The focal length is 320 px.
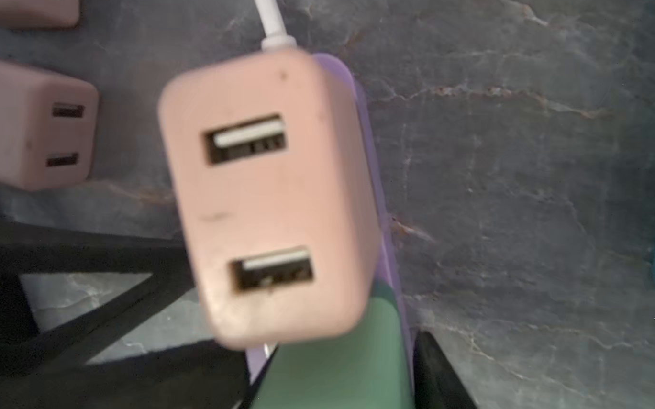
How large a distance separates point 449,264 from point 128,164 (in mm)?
135

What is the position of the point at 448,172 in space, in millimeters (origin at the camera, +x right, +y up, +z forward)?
(44, 11, 112)

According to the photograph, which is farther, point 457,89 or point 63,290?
point 63,290

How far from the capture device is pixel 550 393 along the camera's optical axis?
119mm

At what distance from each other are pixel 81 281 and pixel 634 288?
22.1 cm

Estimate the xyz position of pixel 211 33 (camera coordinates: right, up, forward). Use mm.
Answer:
(-45, 63, 124)

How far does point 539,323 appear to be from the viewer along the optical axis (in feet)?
0.38

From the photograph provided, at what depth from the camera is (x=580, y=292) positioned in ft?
0.36

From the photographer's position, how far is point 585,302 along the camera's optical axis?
11.0 centimetres

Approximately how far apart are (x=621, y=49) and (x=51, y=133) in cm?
19.9

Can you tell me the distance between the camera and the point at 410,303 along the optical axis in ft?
0.41

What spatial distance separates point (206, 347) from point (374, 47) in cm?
9.9

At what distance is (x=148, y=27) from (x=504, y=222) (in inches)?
6.06

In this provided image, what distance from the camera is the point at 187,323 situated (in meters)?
0.15

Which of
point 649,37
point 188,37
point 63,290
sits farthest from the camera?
point 63,290

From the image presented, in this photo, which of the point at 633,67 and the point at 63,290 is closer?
the point at 633,67

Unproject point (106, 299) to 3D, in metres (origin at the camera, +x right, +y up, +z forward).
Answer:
(-0.097, -0.038, 0.157)

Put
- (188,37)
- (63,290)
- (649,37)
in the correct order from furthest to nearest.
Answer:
(63,290) → (188,37) → (649,37)

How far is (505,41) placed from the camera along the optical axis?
0.10 metres

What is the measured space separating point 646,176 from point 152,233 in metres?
0.19

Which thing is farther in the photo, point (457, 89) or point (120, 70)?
point (120, 70)

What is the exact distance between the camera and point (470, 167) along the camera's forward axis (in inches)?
4.34

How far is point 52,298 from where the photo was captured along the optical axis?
16.4 centimetres
